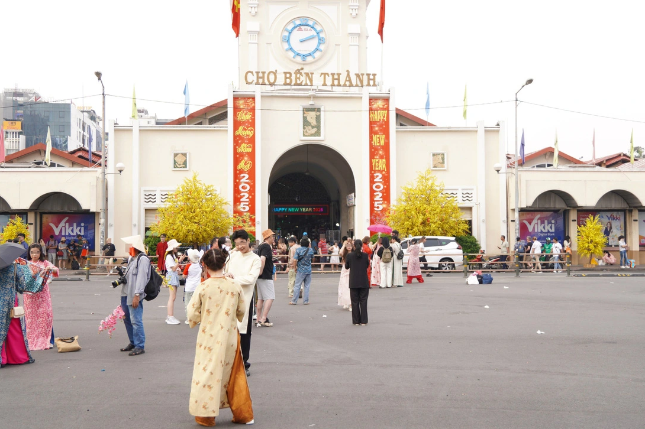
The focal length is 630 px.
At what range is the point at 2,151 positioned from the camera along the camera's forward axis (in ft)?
121

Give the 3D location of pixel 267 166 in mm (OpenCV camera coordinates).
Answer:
(-2911, -2538, 33289)

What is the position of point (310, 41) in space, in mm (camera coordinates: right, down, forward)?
(-704, -10081, 36640)

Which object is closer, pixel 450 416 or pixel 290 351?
pixel 450 416

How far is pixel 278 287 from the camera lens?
2116 cm

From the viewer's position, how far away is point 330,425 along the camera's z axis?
5.71 m

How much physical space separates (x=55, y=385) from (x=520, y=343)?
659cm

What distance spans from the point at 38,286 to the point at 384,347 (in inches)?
199

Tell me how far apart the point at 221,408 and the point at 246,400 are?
1.25 ft

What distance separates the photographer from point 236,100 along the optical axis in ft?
109

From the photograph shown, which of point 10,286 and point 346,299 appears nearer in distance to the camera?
point 10,286

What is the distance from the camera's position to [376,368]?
316 inches

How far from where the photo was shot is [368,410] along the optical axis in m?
6.15

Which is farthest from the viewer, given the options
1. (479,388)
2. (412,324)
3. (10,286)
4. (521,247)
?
(521,247)

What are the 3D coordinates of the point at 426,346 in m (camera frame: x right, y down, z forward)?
(1.57, 1.99, 9.57)

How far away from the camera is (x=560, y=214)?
116ft

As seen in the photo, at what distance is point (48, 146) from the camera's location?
35724 millimetres

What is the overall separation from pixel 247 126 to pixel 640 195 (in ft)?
70.5

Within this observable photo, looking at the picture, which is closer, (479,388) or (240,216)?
(479,388)

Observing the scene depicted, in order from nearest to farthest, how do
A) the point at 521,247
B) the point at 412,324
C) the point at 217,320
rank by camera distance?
the point at 217,320, the point at 412,324, the point at 521,247

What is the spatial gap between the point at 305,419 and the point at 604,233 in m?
33.7

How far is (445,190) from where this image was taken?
3392cm

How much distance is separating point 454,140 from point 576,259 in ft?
30.6
